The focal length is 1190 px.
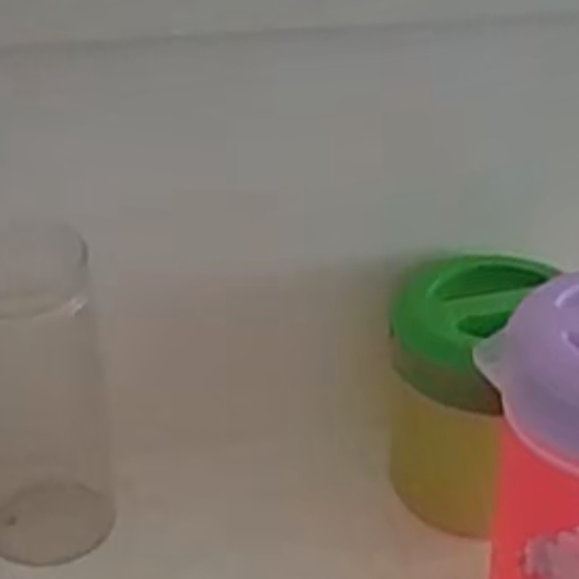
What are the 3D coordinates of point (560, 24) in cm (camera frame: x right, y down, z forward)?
(17.9, -17.4, 79.9)

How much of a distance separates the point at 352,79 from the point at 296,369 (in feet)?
0.687

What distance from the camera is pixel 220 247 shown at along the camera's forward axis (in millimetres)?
872

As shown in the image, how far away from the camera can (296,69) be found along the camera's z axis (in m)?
0.797

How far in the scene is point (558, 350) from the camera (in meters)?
0.606

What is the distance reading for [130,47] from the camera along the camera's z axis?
0.767 metres

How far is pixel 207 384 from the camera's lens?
0.889m

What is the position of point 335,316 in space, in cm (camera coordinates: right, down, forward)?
(3.3, 2.0, 85.7)

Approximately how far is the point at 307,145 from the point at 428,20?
179 mm

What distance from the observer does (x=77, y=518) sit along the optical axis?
0.827m

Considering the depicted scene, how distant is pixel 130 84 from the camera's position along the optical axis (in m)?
0.794

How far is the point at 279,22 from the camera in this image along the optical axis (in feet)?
2.412

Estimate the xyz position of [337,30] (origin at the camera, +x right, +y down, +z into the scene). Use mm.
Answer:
(29, -159, 746)

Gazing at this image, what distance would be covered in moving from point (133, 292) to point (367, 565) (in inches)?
10.46

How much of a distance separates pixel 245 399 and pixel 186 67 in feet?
0.825

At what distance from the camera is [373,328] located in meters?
0.843

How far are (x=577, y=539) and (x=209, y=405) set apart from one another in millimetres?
349
